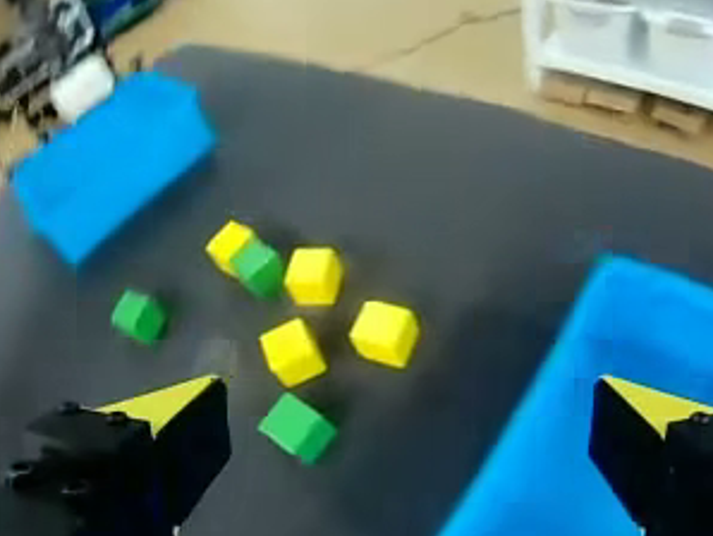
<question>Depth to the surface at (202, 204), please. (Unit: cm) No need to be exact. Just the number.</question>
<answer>50</answer>
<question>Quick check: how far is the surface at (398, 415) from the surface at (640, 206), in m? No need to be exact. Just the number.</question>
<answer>0.24</answer>
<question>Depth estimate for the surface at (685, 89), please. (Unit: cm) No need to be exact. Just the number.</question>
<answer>119</answer>
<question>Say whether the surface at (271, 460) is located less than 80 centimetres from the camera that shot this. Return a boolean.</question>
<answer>True</answer>
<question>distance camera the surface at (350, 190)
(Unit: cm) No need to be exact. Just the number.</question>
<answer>45</answer>
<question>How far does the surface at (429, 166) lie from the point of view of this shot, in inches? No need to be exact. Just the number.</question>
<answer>17</answer>
